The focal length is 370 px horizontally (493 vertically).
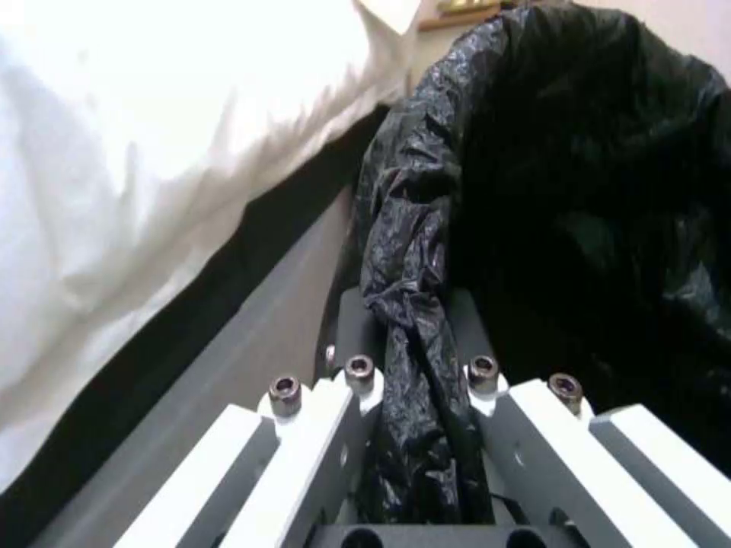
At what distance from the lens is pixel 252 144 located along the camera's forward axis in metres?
0.432

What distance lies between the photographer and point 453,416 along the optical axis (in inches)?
3.51

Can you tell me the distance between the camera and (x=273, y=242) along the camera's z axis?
593 mm

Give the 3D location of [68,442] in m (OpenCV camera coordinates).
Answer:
(-0.251, 0.103, 0.309)

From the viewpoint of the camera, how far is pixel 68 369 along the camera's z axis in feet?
0.902

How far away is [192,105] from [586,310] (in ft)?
1.157

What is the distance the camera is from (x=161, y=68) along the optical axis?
32.7 cm

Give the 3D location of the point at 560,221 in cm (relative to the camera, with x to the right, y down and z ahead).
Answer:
(9.8, -2.2, 18.9)

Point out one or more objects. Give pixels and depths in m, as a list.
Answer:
- crinkly black bag [609,189]: 0.182 m

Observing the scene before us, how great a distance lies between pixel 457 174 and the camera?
0.116 m

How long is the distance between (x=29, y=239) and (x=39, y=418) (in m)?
0.095

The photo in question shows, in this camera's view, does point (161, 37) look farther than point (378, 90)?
No

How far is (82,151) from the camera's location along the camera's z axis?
10.27 inches

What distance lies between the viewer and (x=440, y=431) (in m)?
0.090

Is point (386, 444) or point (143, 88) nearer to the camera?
point (386, 444)

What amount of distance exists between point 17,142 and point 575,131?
1.033 feet

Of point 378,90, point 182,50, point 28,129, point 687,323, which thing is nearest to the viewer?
point 687,323

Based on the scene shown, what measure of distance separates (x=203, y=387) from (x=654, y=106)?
450mm
